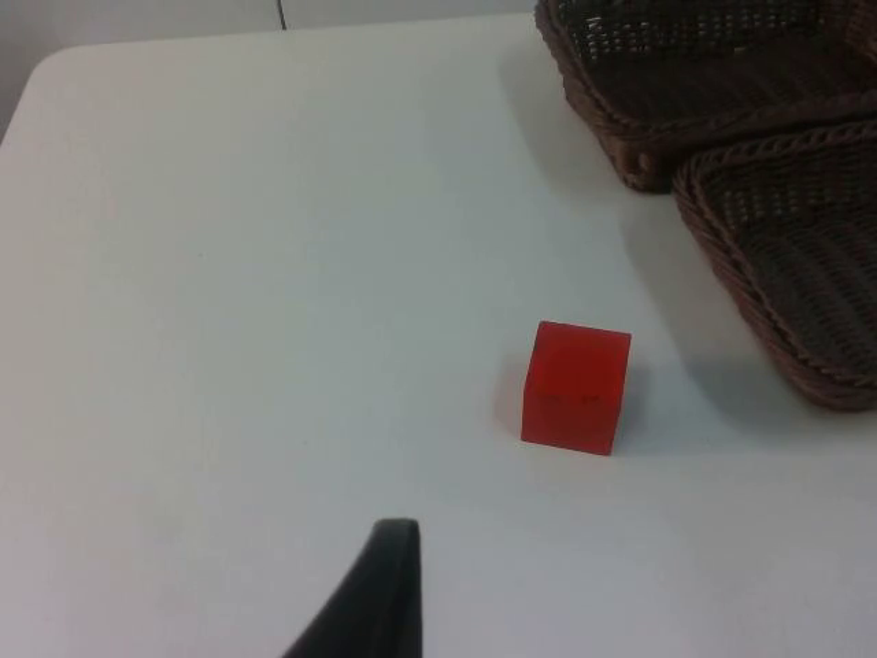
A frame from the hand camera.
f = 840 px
width across the red cube at <573, 390>:
2 inches.
